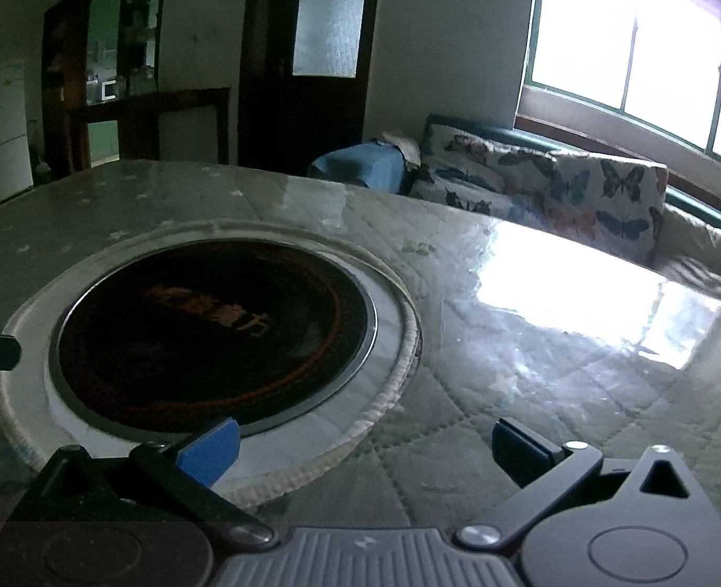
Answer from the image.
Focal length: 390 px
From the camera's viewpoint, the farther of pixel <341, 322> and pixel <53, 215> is pixel <53, 215>.
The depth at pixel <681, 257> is 1298mm.
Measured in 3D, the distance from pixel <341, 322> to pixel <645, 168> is 1759mm.
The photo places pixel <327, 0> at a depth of 2037mm.
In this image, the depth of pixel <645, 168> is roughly 1320mm.
